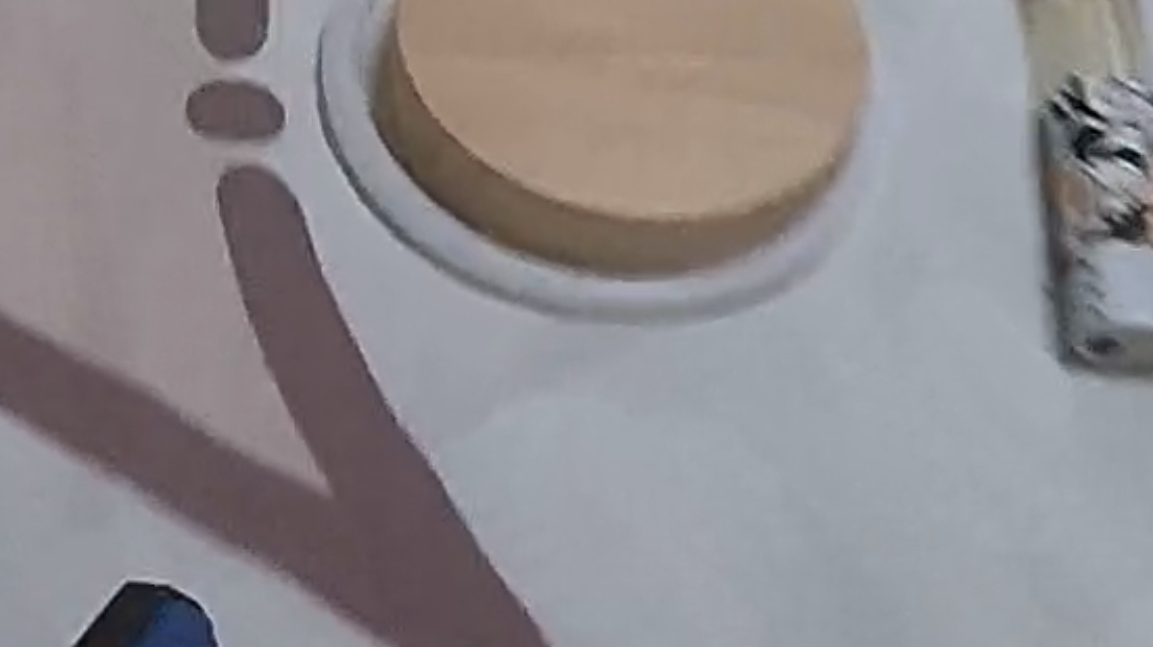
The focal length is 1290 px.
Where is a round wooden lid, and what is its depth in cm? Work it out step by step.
Position in the image: (623, 65)
Edge pixels: (390, 14), (858, 121)
Size in the image = √((858 − 390)² + (121 − 14)²) = 480 px
Physical size ≈ 6.5 cm
Depth = focal length × physical size ÷ size in the image = 1290 × 6.5 ÷ 480 = 17.5 cm
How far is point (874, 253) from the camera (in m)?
0.177
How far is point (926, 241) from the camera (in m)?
0.180
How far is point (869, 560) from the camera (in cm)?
14.8
